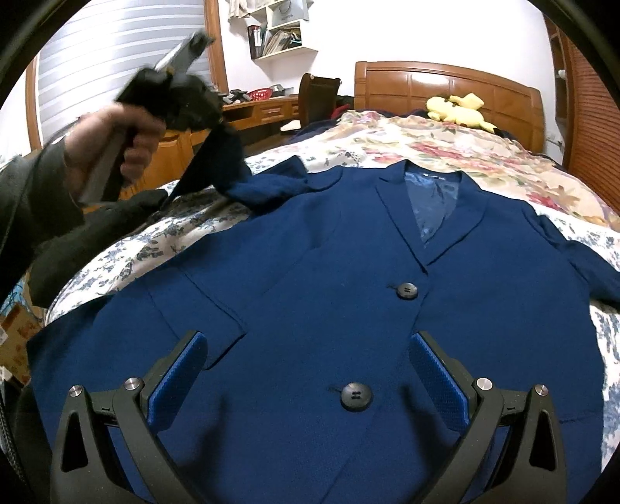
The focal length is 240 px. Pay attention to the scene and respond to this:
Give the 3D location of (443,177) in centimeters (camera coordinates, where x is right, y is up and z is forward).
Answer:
(27.5, 18.3, 41.4)

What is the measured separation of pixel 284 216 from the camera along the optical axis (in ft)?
1.021

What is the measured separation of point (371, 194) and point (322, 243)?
168 mm

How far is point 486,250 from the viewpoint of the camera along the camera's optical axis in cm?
22.9

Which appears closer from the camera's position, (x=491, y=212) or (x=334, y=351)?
(x=334, y=351)

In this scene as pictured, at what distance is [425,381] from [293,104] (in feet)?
6.431

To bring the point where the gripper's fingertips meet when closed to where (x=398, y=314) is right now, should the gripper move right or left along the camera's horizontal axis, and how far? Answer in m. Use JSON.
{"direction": "right", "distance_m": 0.069}

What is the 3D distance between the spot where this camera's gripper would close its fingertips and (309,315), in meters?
0.058

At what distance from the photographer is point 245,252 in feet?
0.850

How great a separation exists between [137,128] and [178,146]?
40.28 inches

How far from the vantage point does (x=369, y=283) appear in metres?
0.210

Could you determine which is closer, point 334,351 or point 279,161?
point 334,351

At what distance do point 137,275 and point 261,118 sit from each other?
1.478 meters

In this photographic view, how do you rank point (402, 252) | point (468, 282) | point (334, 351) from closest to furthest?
point (334, 351)
point (468, 282)
point (402, 252)

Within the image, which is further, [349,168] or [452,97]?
[452,97]

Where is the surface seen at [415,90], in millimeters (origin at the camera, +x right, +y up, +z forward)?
(726, 1206, 1197)

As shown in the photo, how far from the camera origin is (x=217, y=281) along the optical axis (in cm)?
22.2

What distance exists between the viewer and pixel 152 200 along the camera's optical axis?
0.385 m

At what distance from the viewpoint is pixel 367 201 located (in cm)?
34.8

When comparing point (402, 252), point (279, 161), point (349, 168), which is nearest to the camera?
point (402, 252)

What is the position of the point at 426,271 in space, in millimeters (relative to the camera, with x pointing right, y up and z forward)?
(114, -6, 213)

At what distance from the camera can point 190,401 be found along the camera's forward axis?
0.127 m

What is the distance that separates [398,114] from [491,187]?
126.6cm

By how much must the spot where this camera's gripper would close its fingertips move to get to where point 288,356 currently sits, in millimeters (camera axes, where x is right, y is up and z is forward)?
(-15, -26, 29)

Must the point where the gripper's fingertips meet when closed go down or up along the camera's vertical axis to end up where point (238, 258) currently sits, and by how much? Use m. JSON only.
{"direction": "up", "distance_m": 0.045}

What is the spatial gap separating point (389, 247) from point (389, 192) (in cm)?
16.6

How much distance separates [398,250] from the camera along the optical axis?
0.249 meters
